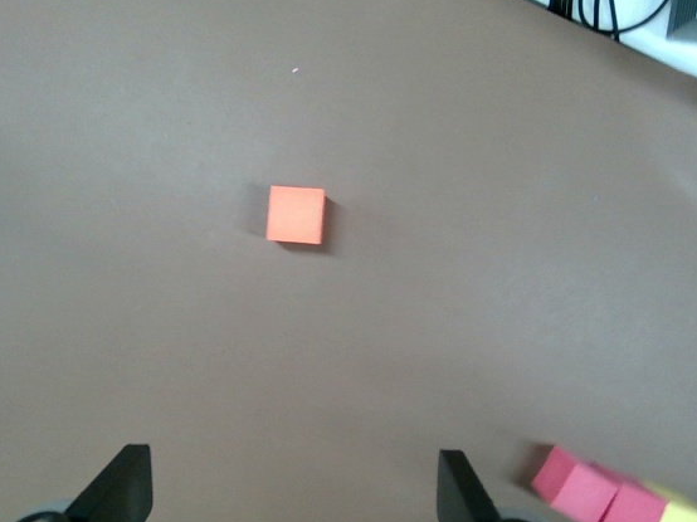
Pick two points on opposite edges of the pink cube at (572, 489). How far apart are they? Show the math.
Real size ≈ 6.3 cm
Opposite edges: (560, 511), (588, 464)
Size in the image = sqrt((588 - 560)^2 + (511 - 464)^2) = 55 px
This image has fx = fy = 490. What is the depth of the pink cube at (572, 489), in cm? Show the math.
Depth = focal length * real size / size in the image = 490 * 6.3 / 55 = 56.1 cm
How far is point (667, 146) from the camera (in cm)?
59.6
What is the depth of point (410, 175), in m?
0.61
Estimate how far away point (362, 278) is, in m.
0.62
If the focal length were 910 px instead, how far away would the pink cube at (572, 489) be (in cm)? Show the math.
Depth = focal length * real size / size in the image = 910 * 6.3 / 55 = 104.2 cm
